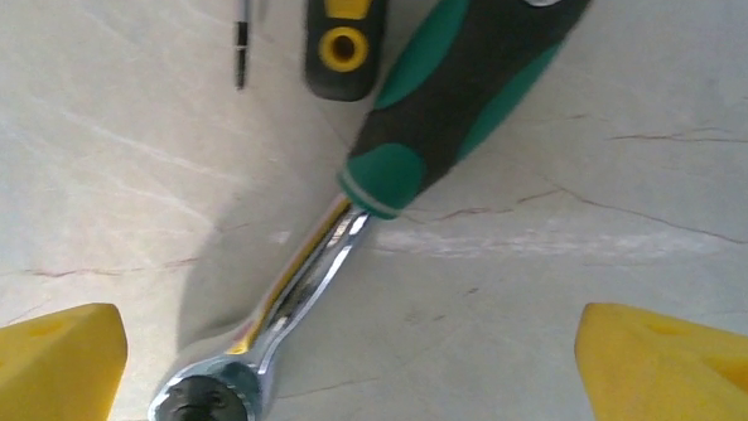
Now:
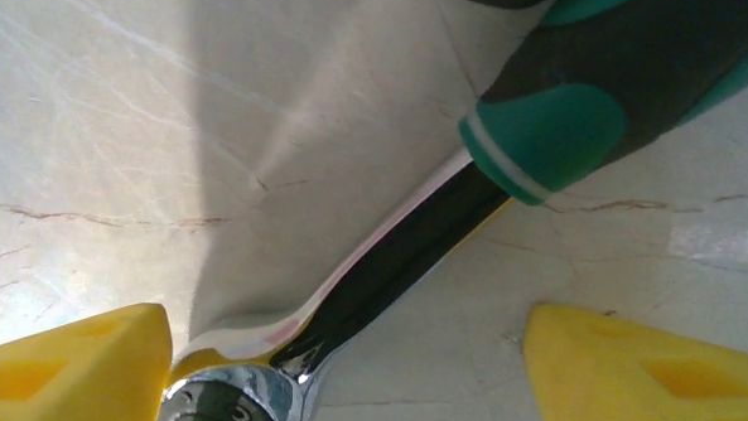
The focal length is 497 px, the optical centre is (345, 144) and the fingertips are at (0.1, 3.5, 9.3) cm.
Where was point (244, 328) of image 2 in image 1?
[215, 336]
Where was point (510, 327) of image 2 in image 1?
[409, 311]
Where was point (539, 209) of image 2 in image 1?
[404, 223]
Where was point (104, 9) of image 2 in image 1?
[99, 123]
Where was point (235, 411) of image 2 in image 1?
[214, 398]
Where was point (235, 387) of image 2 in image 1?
[212, 378]
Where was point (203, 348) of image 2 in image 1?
[187, 354]
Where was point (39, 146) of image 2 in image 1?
[56, 223]
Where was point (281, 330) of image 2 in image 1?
[242, 331]
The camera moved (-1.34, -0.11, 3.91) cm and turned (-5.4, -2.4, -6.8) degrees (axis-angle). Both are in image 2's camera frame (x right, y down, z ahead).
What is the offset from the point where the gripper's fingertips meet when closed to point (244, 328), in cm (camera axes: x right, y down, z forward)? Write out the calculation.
In image 1: (215, 336)
Lens distortion: small
Without the rotation = (215, 336) rotated by (5.4, 2.4, 6.8) degrees = (222, 268)
Parallax in y = 268 - 328 = -60 px
Pixels from centre = 268 - 144 = 124 px
Depth = (focal length · move down - pixels from centre · move ahead) / parallax = (497 · (-0.11) - 124 · 3.91) / (-60) = (-54.67 - 484.84) / (-60) = -539.51 / (-60) = 9.0 cm
Right of the camera = (x - centre x) · depth / focal length = (244 - 345) · 9.0 / 497 = -1.8 cm
Down from the camera = (y - centre y) · depth / focal length = (328 - 144) · 9.0 / 497 = 3.3 cm
From the fingertips = (right, down, depth) - fingertips = (-1.8, 3.3, 9.0) - (0.1, 3.5, 9.3) = (-1.9, -0.2, -0.3) cm
Between the fingers? yes
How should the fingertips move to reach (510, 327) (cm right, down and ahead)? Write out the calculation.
In image 1: (409, 311)
Lens distortion: small
Without the rotation = (409, 311) rotated by (5.4, 2.4, 6.8) degrees = (411, 269)
Parallax in x = 411 - 510 = -99 px
Pixels from centre = 411 - 345 = 66 px
Depth = (focal length · move right - pixels from centre · move ahead) / parallax = (497 · (-1.34) - 66 · 3.91) / (-99) = (-665.98 - 258.06) / (-99) = -924.04 / (-99) = 9.3 cm
Right of the camera = (x - centre x) · depth / focal length = (510 - 345) · 9.3 / 497 = 3.1 cm
Down from the camera = (y - centre y) · depth / focal length = (327 - 144) · 9.3 / 497 = 3.4 cm
From the fingertips = (right, down, depth) - fingertips = (3.1, 3.4, 9.3) - (0.1, 3.5, 9.3) = (3.0, -0.1, 0.0) cm
Between the fingers? maybe
